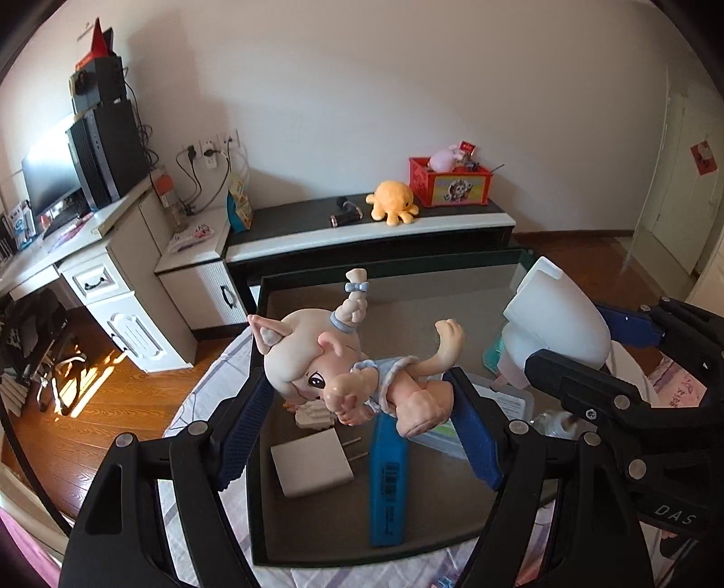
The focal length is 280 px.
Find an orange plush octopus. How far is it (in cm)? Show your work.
Pixel: (394, 203)
Endpoints: (370, 212), (413, 196)
Apparent size = √((413 − 370)² + (212 − 196)²) = 46 px
Real size ≈ 17.6 cm
Distance = focal length × real size / apparent size = 280 × 17.6 / 46 = 107.1 cm
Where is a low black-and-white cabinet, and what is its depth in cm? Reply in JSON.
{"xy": [370, 234], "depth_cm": 96.4}
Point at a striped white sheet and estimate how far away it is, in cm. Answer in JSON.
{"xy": [198, 399], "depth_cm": 22.0}
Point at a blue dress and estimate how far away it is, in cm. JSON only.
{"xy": [388, 376], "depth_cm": 8.9}
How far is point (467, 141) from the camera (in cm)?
112.5
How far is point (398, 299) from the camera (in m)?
0.290
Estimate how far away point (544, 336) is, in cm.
10.1
